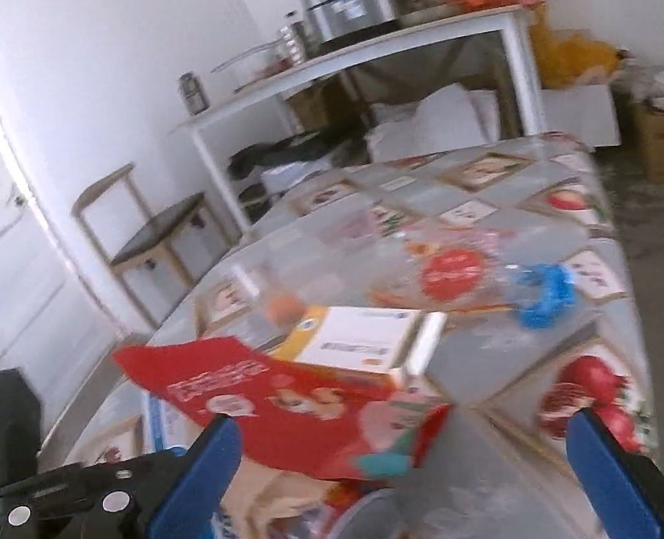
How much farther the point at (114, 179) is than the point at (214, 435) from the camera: 1.49 m.
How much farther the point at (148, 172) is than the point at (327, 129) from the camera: 0.28 m.
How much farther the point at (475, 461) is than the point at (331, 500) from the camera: 0.05 m.
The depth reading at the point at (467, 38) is 1.56 m.
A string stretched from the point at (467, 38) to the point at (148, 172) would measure 1.60 m.
